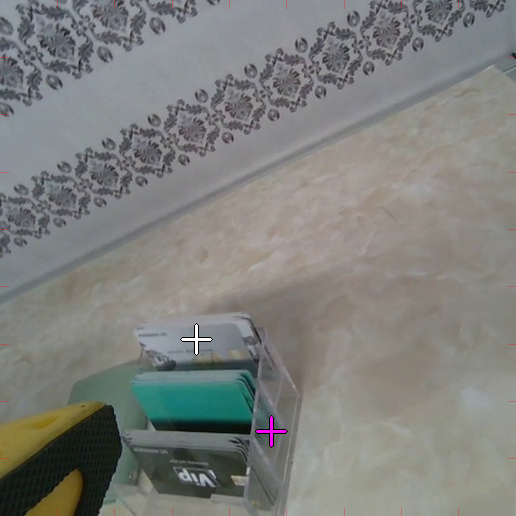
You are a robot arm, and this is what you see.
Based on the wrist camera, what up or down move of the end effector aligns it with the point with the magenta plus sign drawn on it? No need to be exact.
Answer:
14 centimeters down
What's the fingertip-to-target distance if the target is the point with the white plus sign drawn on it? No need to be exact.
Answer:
approx. 21 centimeters
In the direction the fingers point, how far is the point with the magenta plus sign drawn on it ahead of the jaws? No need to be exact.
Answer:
approx. 13 centimeters
